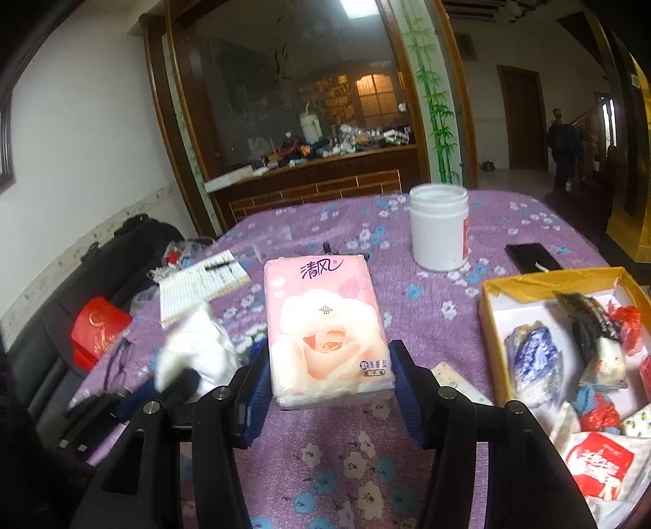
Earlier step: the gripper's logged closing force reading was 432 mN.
> Give me the range from the camera to the spot at column 350, row 203.
~62 cm
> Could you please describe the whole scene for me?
A black gripper reaches over a table covered with a purple flowered cloth, with a pink pack showing a rose between its jaws. Around it are a white container, a notepad, crumpled white material and a yellow-edged box of wrapped items. Behind the table are a wood-framed glass panel with a cluttered ledge and a hallway where a person is visible.
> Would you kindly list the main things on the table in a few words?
Tissue pack, white container, notepad, black phone-like object, box of packets
> How far away does the yellow cardboard box located at column 492, row 325 sit from the point where this was shot?
~18 cm
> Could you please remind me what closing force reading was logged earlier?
The logged closing force reading was 432 mN.
> The point located at column 195, row 349 — depth?
~13 cm
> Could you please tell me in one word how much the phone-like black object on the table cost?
Unknown
